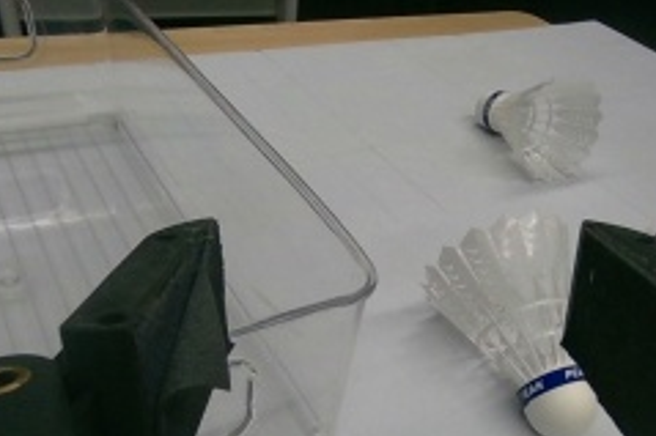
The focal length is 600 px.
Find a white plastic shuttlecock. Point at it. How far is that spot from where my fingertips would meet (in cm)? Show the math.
Where the fingertips would meet: at (394, 276), depth ≈ 10.8 cm
White plastic shuttlecock: at (544, 116), depth ≈ 35.8 cm
Forward = object depth − fingertip depth = 35.8 − 10.8 = 25.0 cm
Right of the fingertips ≈ 10.2 cm
Down from the fingertips ≈ -10.8 cm
Straight-line distance = √(forward² + right² + down²) = √(25.0² + 10.2² + (-10.8)²) = 29.1 cm
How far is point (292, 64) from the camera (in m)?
0.434
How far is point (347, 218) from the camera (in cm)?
30.4
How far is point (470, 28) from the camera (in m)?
0.616
